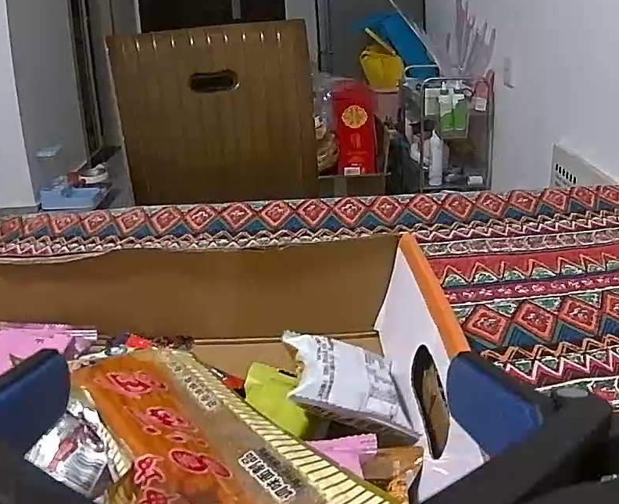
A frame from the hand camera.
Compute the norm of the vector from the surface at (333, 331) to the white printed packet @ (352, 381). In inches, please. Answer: 4.2 in.
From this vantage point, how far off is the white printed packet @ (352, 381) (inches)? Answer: 10.2 in.
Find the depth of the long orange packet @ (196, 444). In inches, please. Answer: 8.0 in.
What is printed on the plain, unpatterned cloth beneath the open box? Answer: The cloth is patterned, not plain.
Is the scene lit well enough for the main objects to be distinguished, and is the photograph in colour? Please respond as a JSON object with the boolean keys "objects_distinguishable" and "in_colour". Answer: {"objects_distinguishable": true, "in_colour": true}
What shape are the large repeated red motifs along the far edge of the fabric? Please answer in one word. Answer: Diamond
